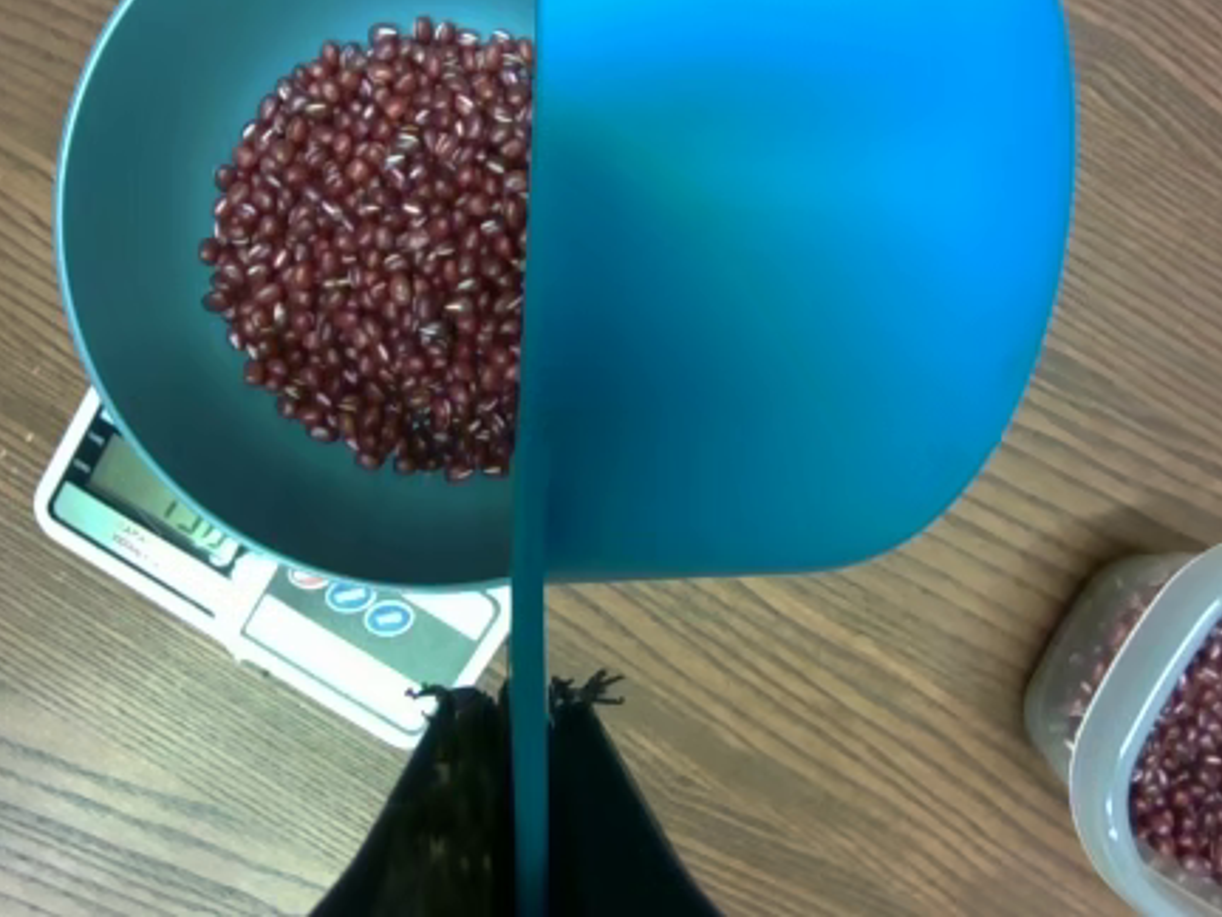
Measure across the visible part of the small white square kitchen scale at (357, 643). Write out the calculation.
Physical size: about 15.1 cm
Opposite edges: (45, 473), (473, 678)
Size in the image = sqrt((473 - 45)^2 + (678 - 473)^2) = 475 px
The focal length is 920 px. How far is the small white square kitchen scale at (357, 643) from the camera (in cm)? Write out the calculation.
Distance from the camera = focal length * physical size / size in the image = 920 * 15.1 / 475 = 29.2 cm
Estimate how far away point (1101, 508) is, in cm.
31.2
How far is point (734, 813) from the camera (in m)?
0.315
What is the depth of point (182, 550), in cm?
29.2
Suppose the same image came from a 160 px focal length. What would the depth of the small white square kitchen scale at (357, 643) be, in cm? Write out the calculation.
Distance from the camera = focal length * physical size / size in the image = 160 * 15.1 / 475 = 5.1 cm
